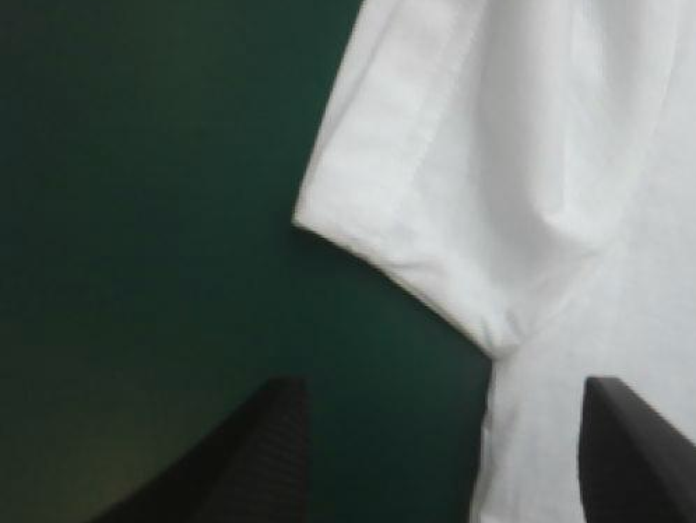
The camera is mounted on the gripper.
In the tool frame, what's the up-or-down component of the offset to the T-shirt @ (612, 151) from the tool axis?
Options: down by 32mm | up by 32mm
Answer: up by 32mm
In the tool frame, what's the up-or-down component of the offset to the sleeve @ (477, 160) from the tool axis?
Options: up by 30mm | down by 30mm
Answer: up by 30mm
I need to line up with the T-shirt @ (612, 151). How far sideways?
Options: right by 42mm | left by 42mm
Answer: right by 42mm
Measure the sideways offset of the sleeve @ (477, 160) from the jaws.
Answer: Right by 8mm.
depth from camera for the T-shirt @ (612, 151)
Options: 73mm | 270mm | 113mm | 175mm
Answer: 175mm
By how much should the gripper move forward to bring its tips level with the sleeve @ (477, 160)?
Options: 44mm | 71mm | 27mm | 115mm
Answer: 71mm
